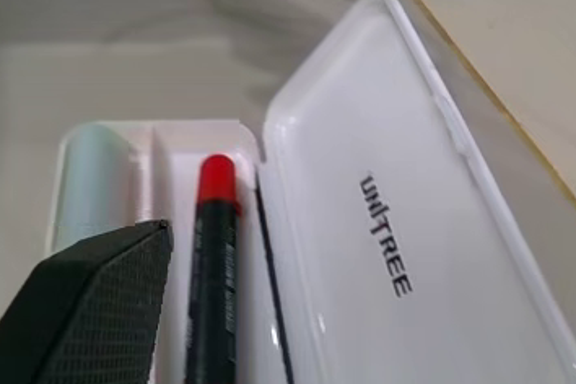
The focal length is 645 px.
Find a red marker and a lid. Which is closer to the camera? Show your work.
Red marker: at (212, 290), depth ≈ 22.3 cm
Lid: at (408, 346), depth ≈ 18.6 cm
Compare the depths: 18.6 < 22.3
Answer: lid
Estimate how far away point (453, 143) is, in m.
0.191
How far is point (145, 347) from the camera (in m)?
0.090
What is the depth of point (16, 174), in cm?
27.7
